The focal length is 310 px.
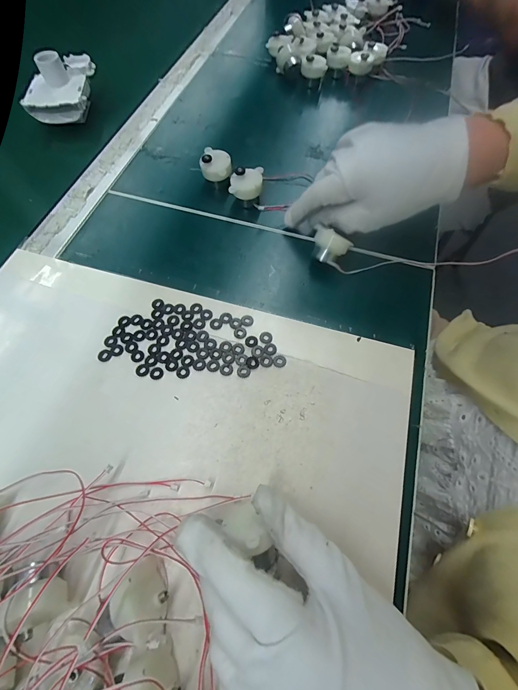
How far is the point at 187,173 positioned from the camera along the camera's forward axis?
0.343m

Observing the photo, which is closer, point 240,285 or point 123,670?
point 123,670

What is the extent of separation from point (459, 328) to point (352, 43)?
0.409 meters

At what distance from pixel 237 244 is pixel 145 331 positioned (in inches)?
4.91

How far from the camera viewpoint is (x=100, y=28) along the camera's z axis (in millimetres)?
909

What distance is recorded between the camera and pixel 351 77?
0.415 metres

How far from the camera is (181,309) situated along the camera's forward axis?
10.68 inches

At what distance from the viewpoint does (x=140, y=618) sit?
6.28 inches

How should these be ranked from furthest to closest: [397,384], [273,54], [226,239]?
[273,54] > [226,239] > [397,384]

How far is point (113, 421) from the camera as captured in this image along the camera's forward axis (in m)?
0.231

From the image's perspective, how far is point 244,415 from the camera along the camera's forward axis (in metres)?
0.235

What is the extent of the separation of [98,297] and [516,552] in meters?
0.350

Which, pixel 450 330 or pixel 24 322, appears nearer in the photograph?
pixel 24 322

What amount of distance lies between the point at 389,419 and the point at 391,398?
17mm

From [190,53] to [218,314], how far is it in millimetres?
446

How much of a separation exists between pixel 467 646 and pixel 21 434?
33.1cm

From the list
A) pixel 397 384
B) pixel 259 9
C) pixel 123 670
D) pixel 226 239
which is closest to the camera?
pixel 123 670

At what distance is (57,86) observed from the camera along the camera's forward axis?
37.0 cm

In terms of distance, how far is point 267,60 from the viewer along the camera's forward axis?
44.0cm

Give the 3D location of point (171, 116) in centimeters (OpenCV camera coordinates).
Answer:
(-11.0, -29.0, 39.1)

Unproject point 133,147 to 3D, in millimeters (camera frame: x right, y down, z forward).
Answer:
(-148, -233, 363)

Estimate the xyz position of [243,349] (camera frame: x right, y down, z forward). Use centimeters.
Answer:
(-1.3, 0.4, 25.5)

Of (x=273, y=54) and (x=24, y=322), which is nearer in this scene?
(x=24, y=322)
